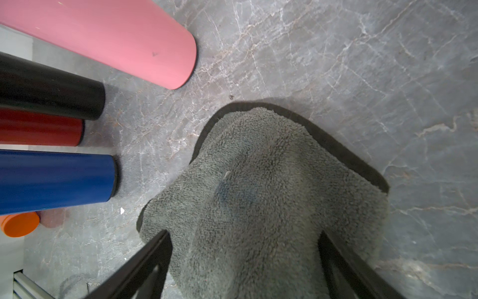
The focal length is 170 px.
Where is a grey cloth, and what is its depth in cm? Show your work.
Pixel: (244, 211)
Opposite edges: (189, 165), (324, 278)
Size in pixels = sqrt((324 - 189)^2 + (278 - 165)^2) = 176 px
Physical size ≈ 11.9 cm
Depth = focal length * physical size / size in pixels = 170 * 11.9 / 176 = 11.5 cm
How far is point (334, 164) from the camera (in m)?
0.102
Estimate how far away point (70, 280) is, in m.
0.312
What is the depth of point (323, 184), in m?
0.103
